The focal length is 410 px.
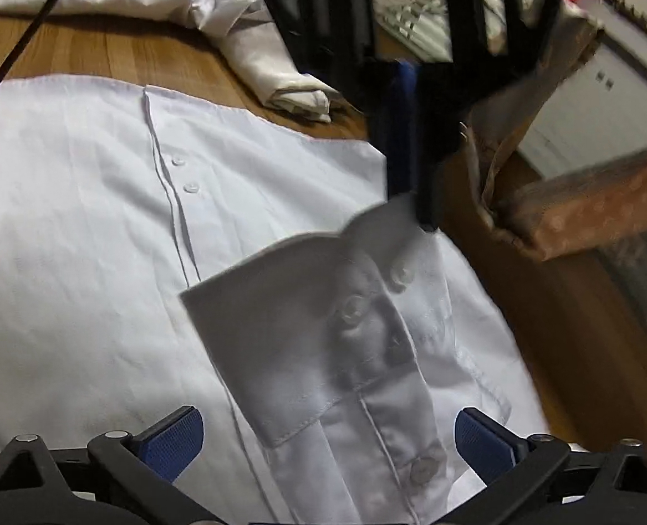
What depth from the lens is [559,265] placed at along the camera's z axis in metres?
0.442

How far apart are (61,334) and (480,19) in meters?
0.218

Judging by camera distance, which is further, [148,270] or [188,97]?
[188,97]

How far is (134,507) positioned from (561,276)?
497mm

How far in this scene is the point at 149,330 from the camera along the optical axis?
0.193 metres

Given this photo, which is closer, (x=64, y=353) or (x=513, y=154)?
(x=64, y=353)

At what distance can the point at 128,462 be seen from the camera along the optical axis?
0.234ft

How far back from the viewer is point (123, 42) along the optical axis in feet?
1.303

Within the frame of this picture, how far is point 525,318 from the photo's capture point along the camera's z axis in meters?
0.463

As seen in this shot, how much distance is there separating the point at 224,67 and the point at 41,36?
0.229 meters

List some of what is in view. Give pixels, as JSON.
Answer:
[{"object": "cuff", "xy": [305, 326]}]

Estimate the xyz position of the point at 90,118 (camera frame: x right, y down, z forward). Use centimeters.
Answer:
(-18.1, -11.9, 27.8)

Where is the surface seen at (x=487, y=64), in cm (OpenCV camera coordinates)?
(5.7, -7.3, 12.9)

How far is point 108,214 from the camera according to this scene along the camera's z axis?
23.1cm

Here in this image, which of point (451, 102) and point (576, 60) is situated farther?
point (576, 60)

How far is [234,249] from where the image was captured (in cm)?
26.0

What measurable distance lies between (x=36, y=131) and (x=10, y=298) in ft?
0.501

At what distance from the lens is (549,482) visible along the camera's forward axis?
0.065 metres
